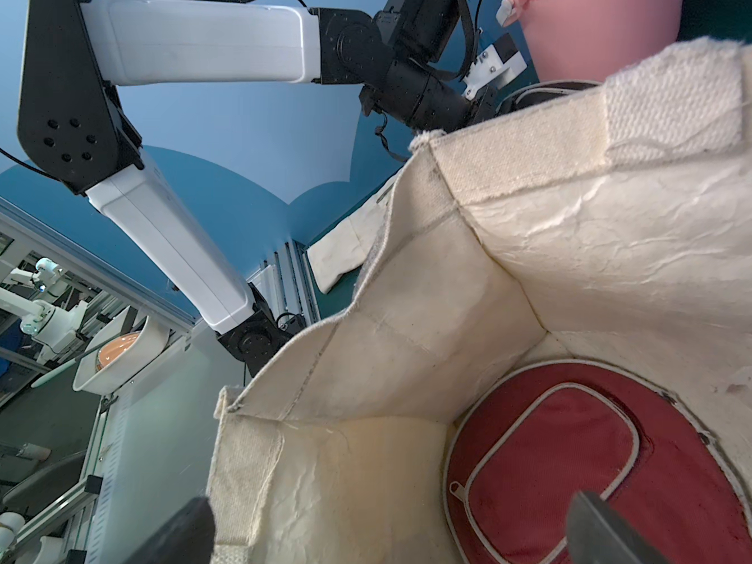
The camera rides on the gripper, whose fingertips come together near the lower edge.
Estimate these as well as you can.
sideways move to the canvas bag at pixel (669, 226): Right by 4.9 inches
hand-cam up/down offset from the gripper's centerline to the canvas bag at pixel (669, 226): Up by 1.8 inches
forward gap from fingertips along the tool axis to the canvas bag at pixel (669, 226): 3.8 inches
